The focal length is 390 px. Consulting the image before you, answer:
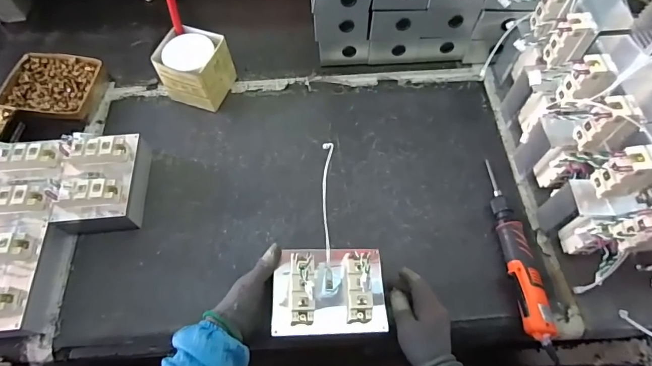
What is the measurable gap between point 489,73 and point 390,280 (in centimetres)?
53.1

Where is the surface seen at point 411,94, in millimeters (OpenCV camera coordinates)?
(183, -189, 813)

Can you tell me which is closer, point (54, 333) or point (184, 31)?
point (54, 333)

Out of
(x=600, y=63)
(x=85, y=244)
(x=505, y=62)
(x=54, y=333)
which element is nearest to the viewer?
(x=600, y=63)

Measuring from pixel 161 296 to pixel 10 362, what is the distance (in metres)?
0.228

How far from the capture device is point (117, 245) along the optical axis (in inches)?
26.43

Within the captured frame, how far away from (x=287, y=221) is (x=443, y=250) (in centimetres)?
27.6

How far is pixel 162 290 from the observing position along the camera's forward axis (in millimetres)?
644

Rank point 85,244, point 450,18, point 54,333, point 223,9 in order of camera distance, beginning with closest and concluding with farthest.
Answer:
point 54,333 < point 85,244 < point 450,18 < point 223,9

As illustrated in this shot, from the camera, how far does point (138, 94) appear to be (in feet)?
2.668

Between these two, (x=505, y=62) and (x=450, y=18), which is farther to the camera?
(x=505, y=62)

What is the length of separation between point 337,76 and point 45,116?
57.5cm

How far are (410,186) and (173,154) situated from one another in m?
0.454

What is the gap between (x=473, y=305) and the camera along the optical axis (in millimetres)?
620

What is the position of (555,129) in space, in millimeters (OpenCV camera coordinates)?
(399, -92, 657)

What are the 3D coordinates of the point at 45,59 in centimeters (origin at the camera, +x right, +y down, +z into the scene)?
(-57.1, -25.3, 80.3)

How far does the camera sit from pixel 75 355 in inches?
24.07

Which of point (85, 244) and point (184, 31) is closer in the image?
point (85, 244)

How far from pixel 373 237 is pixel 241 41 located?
21.17 inches

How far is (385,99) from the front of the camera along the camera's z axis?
802 millimetres

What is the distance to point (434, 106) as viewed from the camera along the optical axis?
0.801 metres

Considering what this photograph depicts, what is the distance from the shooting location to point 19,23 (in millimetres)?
914

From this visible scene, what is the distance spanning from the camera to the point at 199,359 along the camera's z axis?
0.474m
